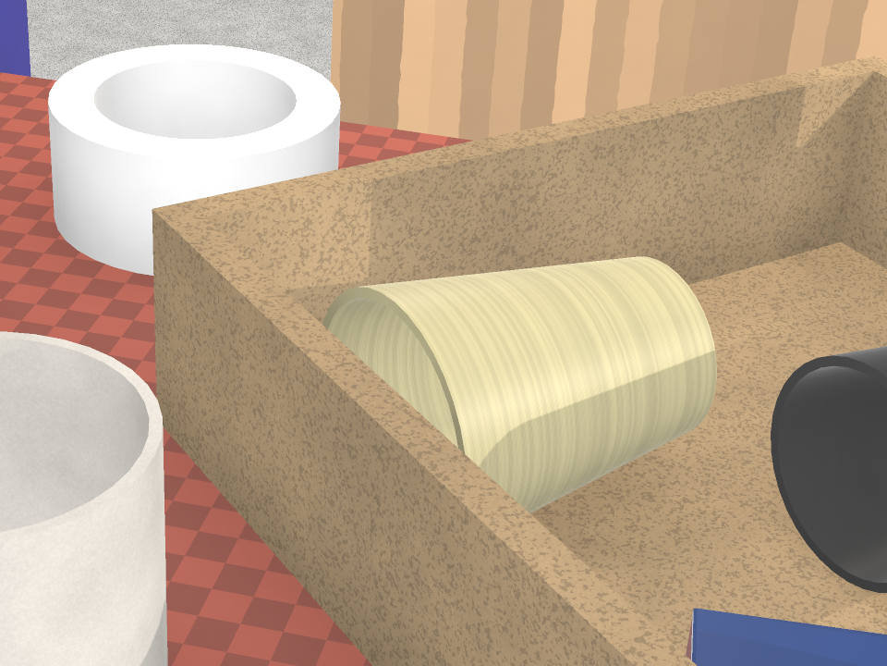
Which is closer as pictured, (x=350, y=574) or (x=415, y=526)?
(x=415, y=526)

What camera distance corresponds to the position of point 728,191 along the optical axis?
0.648 m

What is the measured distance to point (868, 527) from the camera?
1.718ft

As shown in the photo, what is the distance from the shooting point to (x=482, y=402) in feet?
1.522

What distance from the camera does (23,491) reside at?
0.446 metres

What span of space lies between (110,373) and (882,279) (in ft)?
1.169

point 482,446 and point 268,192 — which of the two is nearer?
point 482,446

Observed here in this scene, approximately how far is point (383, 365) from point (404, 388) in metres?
0.010

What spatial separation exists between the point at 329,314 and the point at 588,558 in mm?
102

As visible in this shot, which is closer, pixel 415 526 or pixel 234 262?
pixel 415 526

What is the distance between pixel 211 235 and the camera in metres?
0.515

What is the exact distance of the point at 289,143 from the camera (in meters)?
0.639

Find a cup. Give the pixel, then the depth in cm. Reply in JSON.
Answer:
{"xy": [541, 364], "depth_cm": 47.8}

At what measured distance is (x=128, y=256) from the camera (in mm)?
646

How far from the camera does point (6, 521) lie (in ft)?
1.479

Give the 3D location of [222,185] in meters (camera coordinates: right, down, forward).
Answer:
(-0.079, -0.052, 0.630)

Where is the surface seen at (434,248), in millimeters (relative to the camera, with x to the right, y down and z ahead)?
(-3, -28, 582)

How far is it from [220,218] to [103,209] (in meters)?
0.127
